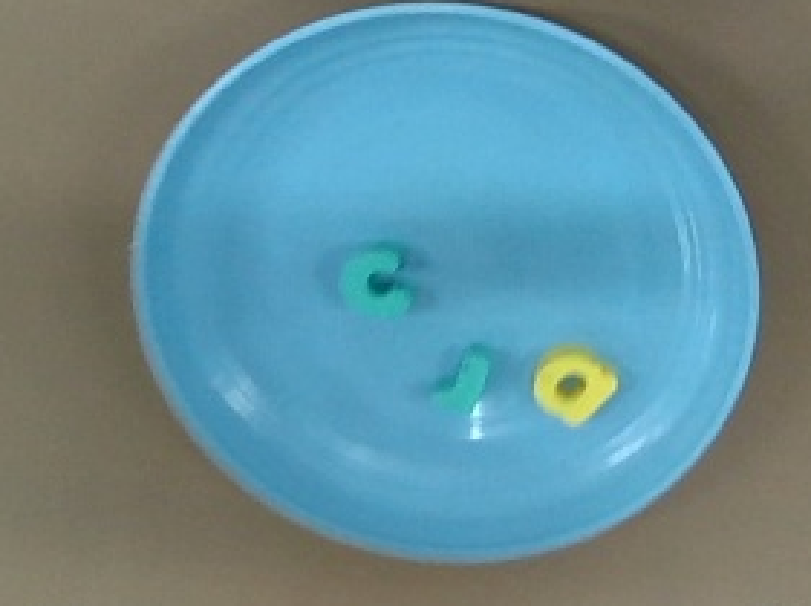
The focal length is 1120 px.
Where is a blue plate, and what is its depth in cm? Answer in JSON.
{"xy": [422, 197], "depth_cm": 36.4}
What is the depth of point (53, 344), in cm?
39.7
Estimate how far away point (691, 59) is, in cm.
34.3
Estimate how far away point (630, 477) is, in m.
0.384
